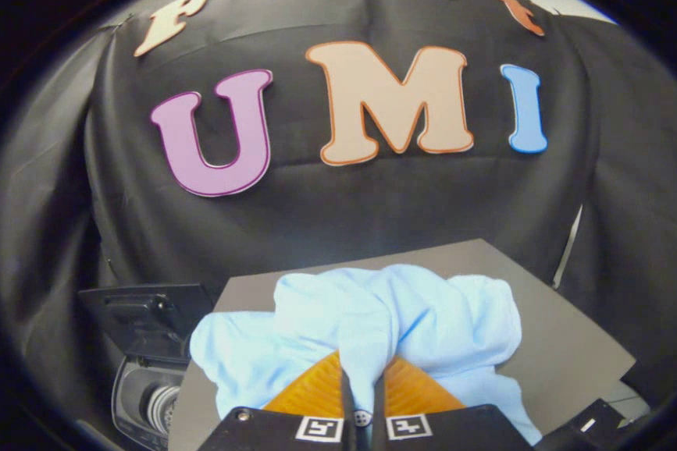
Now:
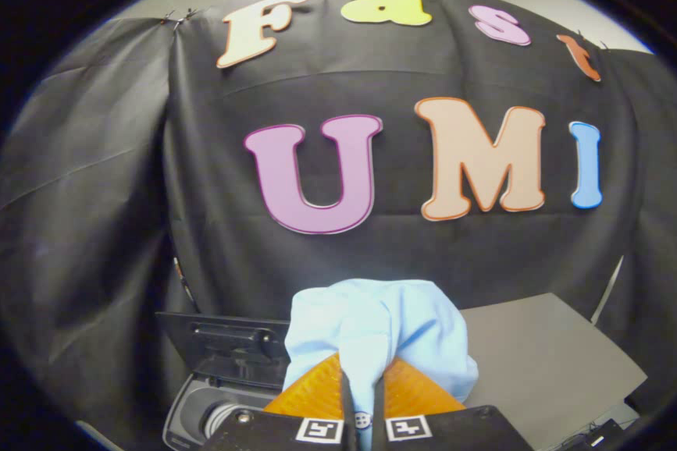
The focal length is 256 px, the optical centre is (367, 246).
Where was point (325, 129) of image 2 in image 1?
[218, 89]
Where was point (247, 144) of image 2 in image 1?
[152, 118]
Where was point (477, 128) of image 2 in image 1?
[380, 67]
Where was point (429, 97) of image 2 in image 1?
[323, 43]
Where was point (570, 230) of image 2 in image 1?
[512, 175]
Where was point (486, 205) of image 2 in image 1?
[399, 146]
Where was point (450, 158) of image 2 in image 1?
[347, 97]
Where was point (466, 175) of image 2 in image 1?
[370, 114]
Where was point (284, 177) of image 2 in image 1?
[186, 143]
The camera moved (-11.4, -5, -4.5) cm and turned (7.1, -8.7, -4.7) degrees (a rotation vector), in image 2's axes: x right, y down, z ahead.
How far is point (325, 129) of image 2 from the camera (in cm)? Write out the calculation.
Match in image 1: (218, 89)
Lens distortion: too large to triangulate
Depth by eye ≈ 45.5 cm
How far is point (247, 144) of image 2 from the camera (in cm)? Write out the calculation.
Match in image 1: (152, 118)
Lens distortion: too large to triangulate
Depth by eye ≈ 48.5 cm
